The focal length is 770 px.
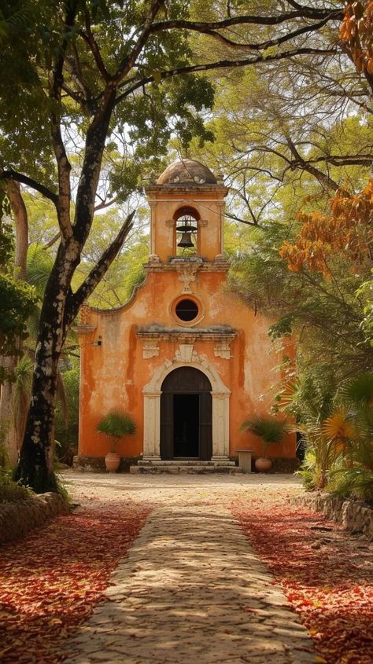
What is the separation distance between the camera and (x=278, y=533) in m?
9.23

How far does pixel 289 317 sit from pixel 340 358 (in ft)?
4.78

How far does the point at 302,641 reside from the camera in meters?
4.28

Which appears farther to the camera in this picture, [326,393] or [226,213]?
[226,213]

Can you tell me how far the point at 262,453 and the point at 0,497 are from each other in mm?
13690

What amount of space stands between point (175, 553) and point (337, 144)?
10680 mm

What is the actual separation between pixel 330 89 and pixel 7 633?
1187 cm

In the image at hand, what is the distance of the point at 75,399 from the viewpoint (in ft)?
92.9

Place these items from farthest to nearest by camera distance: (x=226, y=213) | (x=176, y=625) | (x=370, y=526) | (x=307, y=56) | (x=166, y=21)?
(x=226, y=213), (x=307, y=56), (x=166, y=21), (x=370, y=526), (x=176, y=625)

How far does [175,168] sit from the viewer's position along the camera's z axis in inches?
918

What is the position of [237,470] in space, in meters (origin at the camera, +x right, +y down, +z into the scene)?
(1.39, 3.79, 21.08)

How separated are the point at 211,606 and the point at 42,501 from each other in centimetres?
515

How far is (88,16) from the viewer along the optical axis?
9.52 m

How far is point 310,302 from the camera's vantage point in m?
13.8

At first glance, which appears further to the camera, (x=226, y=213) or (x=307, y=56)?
(x=226, y=213)

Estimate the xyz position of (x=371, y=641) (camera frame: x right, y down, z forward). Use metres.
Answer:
(1.04, 1.74, 4.32)

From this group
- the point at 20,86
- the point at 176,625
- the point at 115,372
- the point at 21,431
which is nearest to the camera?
the point at 176,625

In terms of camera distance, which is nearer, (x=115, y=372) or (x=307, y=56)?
(x=307, y=56)

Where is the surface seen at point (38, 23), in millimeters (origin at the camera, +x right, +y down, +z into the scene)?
(-1154, -2412, 6023)

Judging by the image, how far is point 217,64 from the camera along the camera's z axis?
39.5 ft

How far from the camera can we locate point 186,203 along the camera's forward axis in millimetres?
22766

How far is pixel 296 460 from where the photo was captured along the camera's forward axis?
71.5 feet

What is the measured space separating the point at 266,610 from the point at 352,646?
2.80 ft
